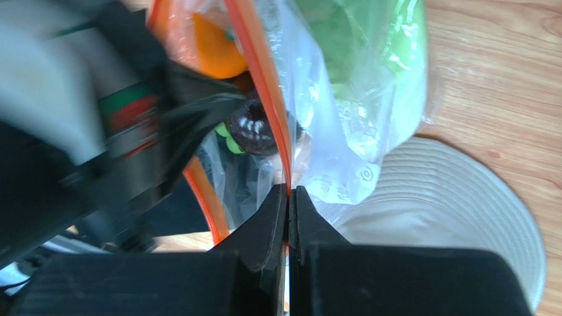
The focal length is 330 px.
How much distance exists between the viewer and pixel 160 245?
41.3 centimetres

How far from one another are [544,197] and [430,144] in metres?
0.102

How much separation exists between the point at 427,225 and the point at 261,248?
0.179m

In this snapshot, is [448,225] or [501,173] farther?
[501,173]

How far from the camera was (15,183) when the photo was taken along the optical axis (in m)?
0.087

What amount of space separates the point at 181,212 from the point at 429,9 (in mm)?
298

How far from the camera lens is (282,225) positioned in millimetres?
98

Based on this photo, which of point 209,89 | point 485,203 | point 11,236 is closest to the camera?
point 11,236

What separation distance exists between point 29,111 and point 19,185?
2.0cm

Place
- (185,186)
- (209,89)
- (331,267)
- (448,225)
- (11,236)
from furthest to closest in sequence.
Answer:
(185,186) > (448,225) > (209,89) > (11,236) > (331,267)

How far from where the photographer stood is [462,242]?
0.229m

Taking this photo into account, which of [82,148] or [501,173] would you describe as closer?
[82,148]

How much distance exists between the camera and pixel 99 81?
0.286ft

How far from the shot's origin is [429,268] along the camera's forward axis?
0.033m

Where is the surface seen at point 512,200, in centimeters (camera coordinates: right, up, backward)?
(18.7, -3.5, -26.2)

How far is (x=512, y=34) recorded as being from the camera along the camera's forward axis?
0.220m

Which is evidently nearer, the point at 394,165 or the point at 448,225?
the point at 448,225

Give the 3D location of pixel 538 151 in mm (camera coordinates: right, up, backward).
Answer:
(197, 5, -246)

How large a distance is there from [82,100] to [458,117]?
0.254 m

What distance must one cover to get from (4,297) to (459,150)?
53.9cm

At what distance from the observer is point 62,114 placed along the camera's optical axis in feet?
0.274

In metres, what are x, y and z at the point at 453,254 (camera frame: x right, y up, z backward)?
(0.018, -0.010, -0.034)

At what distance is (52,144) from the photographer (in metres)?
0.091
